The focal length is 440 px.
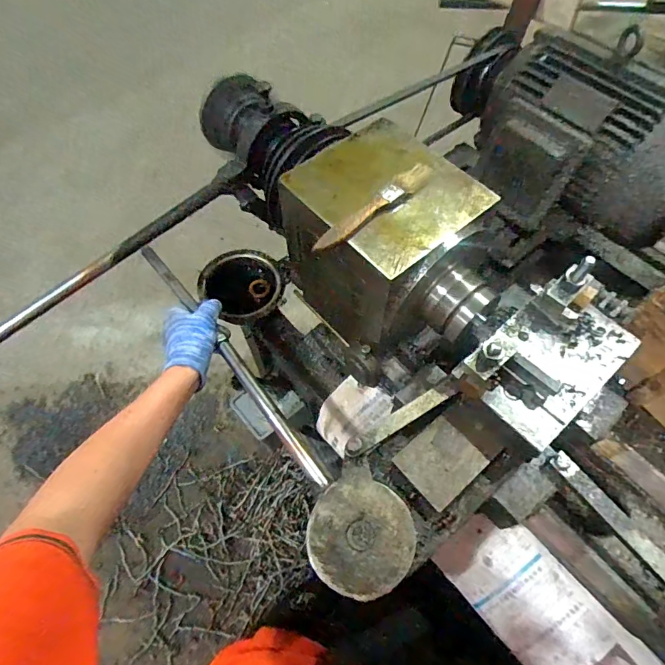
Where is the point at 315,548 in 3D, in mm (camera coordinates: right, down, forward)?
(-16, 198, 399)

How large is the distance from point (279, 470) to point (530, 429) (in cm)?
94.6

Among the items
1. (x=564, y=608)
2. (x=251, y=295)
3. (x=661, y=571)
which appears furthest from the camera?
(x=251, y=295)

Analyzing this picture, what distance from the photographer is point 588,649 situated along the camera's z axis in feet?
1.555

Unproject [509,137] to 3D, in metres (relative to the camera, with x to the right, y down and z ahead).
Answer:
(0.239, -0.263, 0.588)

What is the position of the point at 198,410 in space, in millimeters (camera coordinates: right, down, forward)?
(-422, 246, 1374)

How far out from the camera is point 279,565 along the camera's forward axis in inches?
44.38

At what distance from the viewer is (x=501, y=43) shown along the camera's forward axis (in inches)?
26.32

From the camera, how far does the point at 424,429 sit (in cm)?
46.3

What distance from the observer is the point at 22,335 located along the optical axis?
4.079 feet

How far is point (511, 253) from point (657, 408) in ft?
0.968

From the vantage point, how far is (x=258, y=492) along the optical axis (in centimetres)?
122.5

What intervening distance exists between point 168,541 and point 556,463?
3.650 feet

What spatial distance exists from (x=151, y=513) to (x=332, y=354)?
0.910 m

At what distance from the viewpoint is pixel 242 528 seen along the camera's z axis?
118.1 cm

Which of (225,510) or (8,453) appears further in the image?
(8,453)

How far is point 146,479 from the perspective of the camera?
4.179ft

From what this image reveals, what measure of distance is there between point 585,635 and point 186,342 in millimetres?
555

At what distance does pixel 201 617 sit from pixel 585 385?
1.130 m

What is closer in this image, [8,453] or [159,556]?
[159,556]

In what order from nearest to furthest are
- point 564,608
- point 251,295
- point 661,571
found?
1. point 661,571
2. point 564,608
3. point 251,295

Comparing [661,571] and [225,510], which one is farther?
[225,510]

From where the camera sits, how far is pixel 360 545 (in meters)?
0.401
